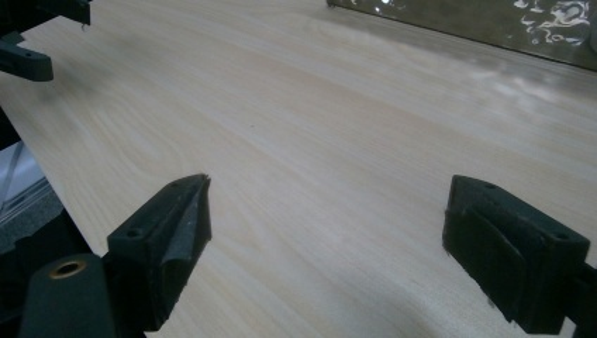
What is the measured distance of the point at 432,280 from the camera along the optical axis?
0.442 ft

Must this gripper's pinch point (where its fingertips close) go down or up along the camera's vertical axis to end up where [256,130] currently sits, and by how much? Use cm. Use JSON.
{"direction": "up", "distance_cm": 3.6}

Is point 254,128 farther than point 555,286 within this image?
Yes

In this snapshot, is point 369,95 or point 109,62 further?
point 109,62

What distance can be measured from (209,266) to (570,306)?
0.460 feet

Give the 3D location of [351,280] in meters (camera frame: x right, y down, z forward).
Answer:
(0.025, 0.051, 0.141)

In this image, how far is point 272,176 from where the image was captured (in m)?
0.186

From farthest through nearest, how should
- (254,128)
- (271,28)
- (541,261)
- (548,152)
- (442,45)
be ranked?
1. (271,28)
2. (442,45)
3. (254,128)
4. (548,152)
5. (541,261)

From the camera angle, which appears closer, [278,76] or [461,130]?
[461,130]

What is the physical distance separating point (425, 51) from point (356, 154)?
0.385 ft

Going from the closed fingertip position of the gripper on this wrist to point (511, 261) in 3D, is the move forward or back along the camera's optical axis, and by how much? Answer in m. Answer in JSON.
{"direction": "back", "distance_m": 0.042}

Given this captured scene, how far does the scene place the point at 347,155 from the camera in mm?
186

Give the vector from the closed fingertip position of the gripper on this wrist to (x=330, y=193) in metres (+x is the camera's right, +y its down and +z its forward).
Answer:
(0.009, 0.005, 0.060)

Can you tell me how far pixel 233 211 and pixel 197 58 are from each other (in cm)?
18.4

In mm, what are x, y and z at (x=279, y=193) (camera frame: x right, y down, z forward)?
(-10, 14, 178)

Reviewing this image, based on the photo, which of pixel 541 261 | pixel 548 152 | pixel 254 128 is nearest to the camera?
pixel 541 261

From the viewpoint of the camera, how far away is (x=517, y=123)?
18.0cm

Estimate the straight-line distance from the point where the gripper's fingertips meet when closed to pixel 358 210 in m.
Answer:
0.057

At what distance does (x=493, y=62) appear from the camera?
216 mm

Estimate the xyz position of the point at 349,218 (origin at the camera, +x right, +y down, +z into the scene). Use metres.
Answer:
(0.028, 0.026, 0.160)

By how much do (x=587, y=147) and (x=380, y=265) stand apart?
0.432 ft

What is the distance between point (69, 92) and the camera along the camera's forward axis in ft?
0.960

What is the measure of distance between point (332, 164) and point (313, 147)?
0.064 feet

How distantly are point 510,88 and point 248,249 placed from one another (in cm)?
19.4

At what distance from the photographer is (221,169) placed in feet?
0.646

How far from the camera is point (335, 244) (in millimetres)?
153

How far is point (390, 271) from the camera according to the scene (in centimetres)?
14.0
